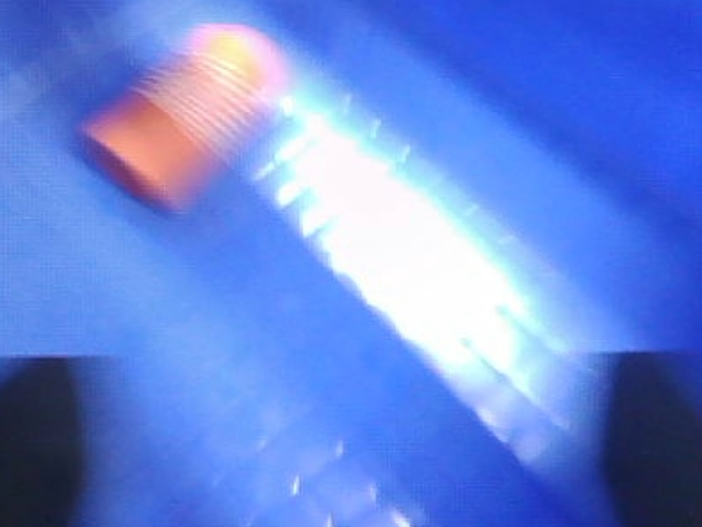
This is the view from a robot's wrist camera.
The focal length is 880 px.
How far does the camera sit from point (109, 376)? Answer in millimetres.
363
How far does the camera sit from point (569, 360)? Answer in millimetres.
354
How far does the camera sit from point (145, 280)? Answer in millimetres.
384
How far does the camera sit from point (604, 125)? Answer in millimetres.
367
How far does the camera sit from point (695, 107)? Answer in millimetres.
319
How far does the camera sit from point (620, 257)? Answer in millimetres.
365
